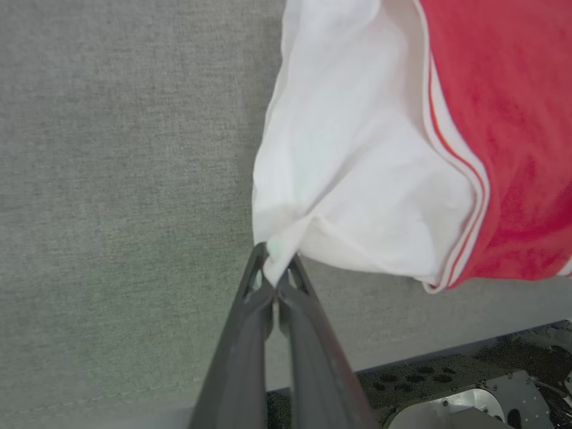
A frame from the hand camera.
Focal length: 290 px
**Out of the surface at (413, 245) and the surface at (281, 171), which is closer in?
[A] the surface at (281, 171) [B] the surface at (413, 245)**
A

**Tell me the distance between the surface at (281, 171) and the surface at (353, 105).
[A] 1.1 cm [B] 4.6 cm [C] 2.8 cm [D] 1.8 cm**
B

**How far off is the surface at (354, 121) from whoever took this picture?
[A] 23.2 cm [B] 7.5 cm [C] 40.8 cm [D] 13.2 cm**
D

**The surface at (426, 21) — depth?
[A] 13.5 cm [B] 31.0 cm [C] 20.5 cm [D] 47.0 cm**
A

**Quick one: depth of the surface at (353, 105)?
[A] 6.3 cm [B] 13.2 cm**
B

**The surface at (372, 75) — depth?
[A] 13.3 cm [B] 6.1 cm**
A

**Camera-to-surface at (220, 217) range?
[A] 12.3 cm [B] 20.3 cm [C] 7.4 cm**
A

**Straight-line distance, the surface at (220, 217) to the surface at (413, 245)?
[A] 9.2 cm [B] 6.3 cm [C] 4.3 cm [D] 13.5 cm**
A

